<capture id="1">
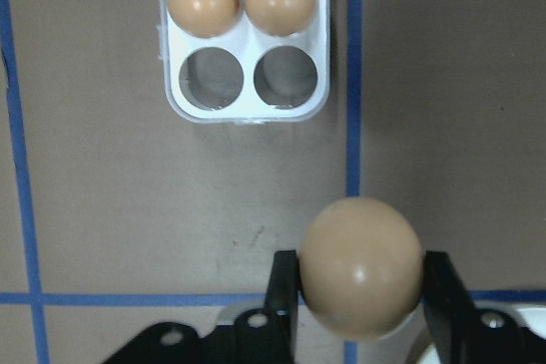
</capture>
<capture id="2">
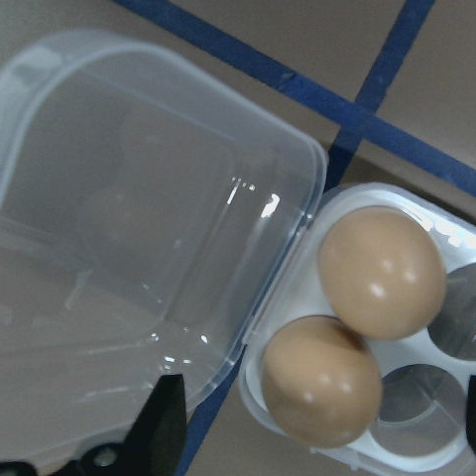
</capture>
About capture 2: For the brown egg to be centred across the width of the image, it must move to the left.
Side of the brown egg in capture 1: right.
